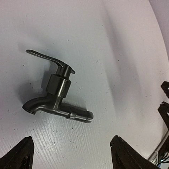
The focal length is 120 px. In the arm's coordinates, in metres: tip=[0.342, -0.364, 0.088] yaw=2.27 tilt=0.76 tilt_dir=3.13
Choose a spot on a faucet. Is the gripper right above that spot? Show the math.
Faucet: at (57, 90)
Going straight down, the gripper lands at: (44, 123)
Offset right in the image ≈ 0.010 m
Offset up in the image ≈ 0.048 m
Image right, in the arm's axes = (cos(yaw), sin(yaw)) = (cos(2.27), sin(2.27)) = (-0.644, 0.765)
Image up, in the arm's axes = (-sin(yaw), cos(yaw)) = (-0.765, -0.644)
Move = offset right · image right + offset up · image up = 0.010 · (-0.644, 0.765) + 0.048 · (-0.765, -0.644) = (-0.043, -0.023) m
New position = tip + move = (0.342, -0.364) + (-0.043, -0.023) = (0.299, -0.387) m
Distance to move = √((-0.043)² + (-0.023)²) = 0.049 m
Lined up (within 0.02 m)? 0.049 ≥ 0.02, so no
